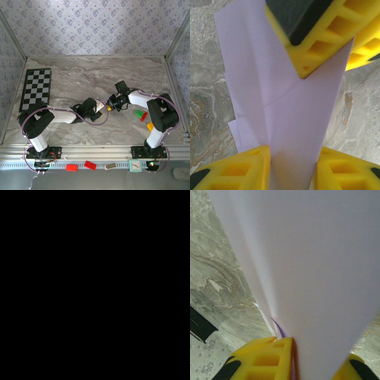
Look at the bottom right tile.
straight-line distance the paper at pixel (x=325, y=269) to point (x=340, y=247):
1.3 cm
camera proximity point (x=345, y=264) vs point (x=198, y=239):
point (x=345, y=264)
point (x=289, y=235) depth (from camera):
6.6 cm
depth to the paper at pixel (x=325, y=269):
6.7 cm
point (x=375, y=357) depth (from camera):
9.6 cm
